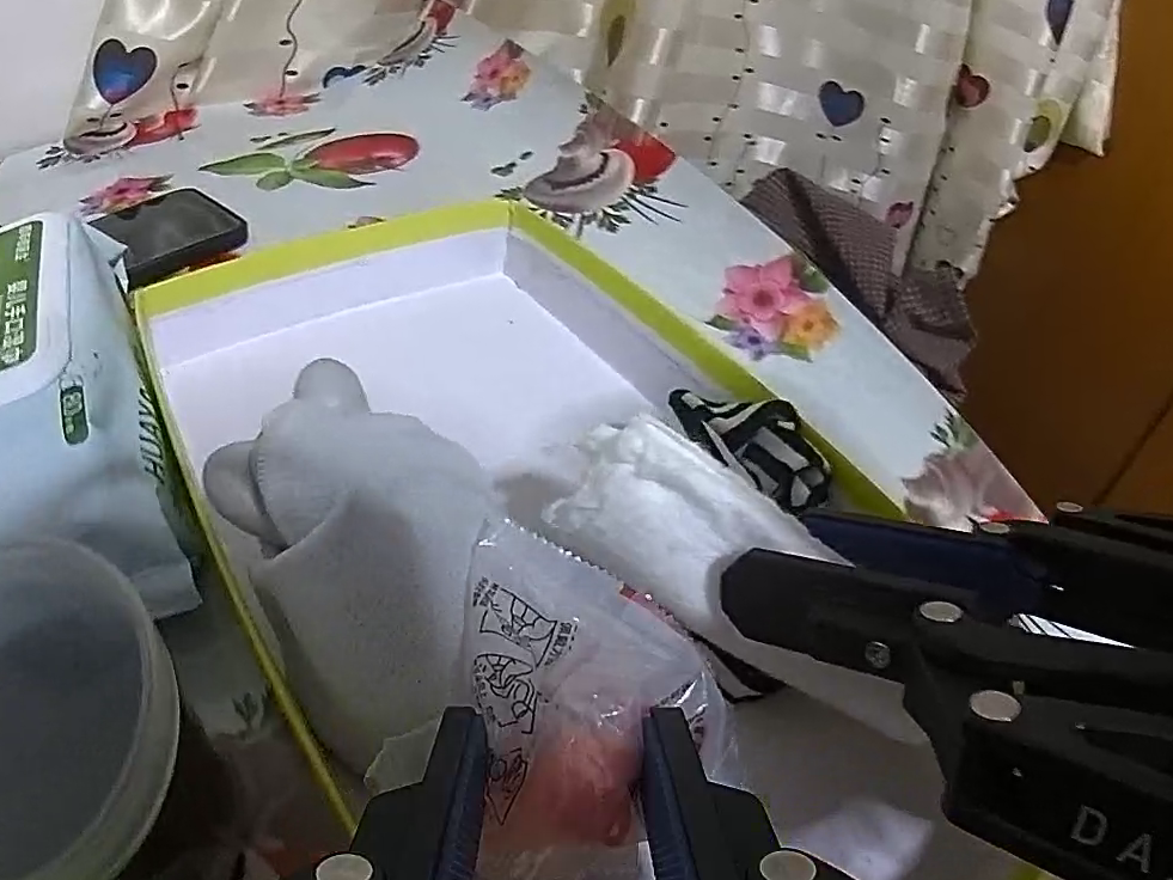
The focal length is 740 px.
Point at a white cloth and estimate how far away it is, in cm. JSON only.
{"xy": [364, 511], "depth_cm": 13.2}
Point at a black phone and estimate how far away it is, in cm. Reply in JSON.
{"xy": [177, 230], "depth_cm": 28.6}
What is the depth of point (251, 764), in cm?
15.1
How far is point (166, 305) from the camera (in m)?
0.214
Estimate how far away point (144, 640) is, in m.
0.104
